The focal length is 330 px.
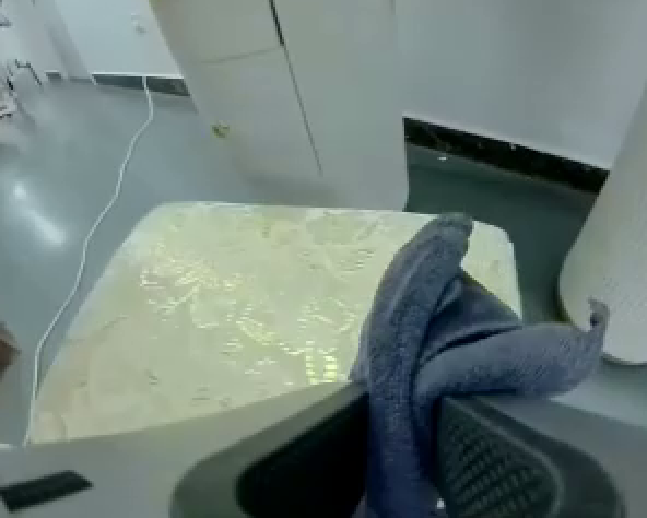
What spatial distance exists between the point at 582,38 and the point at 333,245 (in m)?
0.69

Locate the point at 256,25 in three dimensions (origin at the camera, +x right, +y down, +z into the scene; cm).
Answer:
(-9.8, -29.3, 36.9)

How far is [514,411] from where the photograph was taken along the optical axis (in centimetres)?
7.7

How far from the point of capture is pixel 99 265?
982mm

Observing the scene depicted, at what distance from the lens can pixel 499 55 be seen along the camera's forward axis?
23.31 inches

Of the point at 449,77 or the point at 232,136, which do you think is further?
the point at 449,77

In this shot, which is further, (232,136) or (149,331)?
(232,136)

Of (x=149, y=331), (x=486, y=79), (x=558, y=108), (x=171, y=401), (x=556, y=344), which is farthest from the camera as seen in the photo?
(x=486, y=79)

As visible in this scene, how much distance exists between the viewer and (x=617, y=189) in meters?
0.35

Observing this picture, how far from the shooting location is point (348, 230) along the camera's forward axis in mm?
245

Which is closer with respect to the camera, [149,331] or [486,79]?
[149,331]

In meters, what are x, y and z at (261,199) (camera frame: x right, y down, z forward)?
(-0.123, -0.113, 0.647)

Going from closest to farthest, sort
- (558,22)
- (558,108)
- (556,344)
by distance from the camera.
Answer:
1. (556,344)
2. (558,22)
3. (558,108)

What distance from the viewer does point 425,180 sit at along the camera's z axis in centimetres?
86.6

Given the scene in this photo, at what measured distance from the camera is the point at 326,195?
61.5 centimetres

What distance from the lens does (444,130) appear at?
84.5cm

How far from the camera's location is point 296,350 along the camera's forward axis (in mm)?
198

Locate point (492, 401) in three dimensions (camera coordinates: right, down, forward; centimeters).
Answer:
(4.8, 4.4, 8.6)

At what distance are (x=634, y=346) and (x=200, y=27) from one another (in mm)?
841

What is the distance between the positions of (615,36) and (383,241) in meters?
0.68

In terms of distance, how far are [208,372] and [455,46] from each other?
2.657 ft

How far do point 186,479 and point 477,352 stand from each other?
0.08m

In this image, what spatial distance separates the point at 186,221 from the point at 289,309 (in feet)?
0.47
